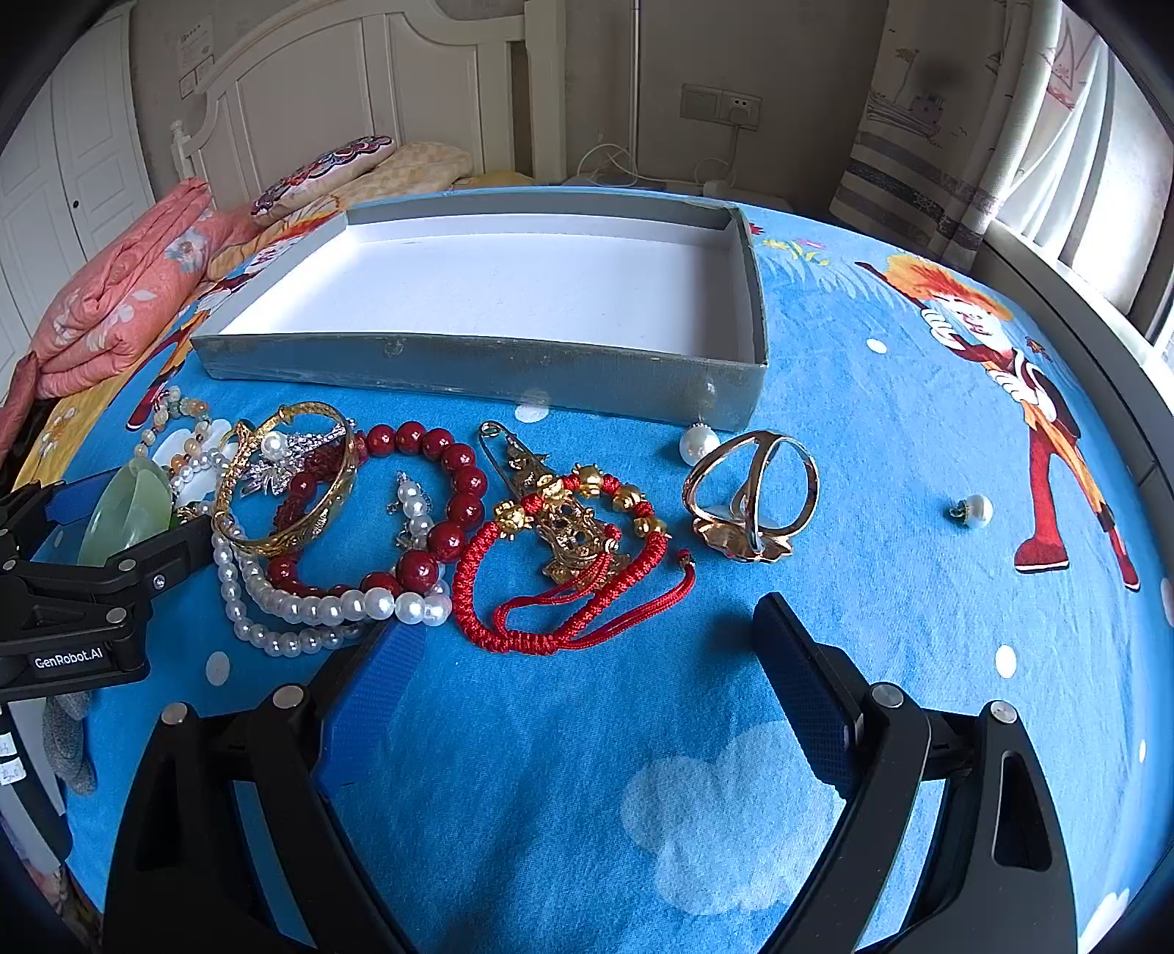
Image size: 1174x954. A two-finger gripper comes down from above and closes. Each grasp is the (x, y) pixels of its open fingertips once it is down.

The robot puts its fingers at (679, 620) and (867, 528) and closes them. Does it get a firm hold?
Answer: No

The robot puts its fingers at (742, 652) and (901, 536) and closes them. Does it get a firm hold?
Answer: No

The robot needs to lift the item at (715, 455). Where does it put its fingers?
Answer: [[655, 471], [828, 565]]

